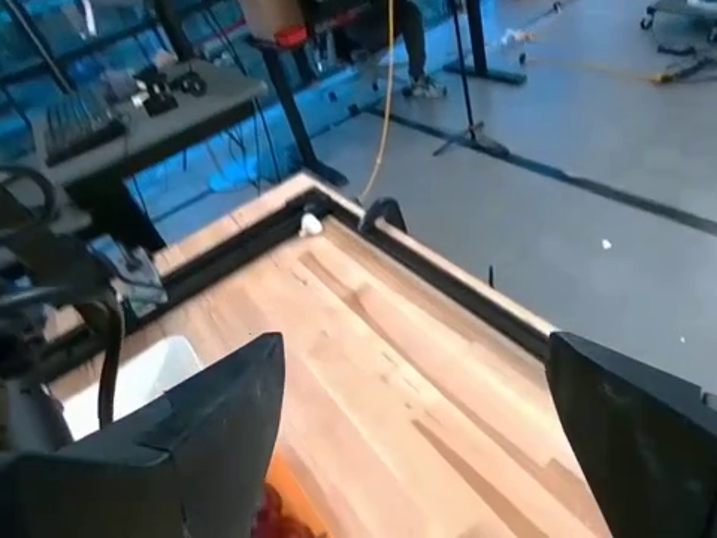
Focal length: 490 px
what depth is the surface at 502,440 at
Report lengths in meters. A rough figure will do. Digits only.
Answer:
0.43
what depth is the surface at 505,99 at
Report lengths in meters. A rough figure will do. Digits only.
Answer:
2.95
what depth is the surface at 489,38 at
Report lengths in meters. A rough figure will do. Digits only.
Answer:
3.79
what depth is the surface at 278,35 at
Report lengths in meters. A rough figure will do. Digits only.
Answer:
2.23
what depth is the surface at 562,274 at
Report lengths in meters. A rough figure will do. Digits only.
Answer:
1.73
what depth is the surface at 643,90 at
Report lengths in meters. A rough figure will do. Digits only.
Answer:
2.57
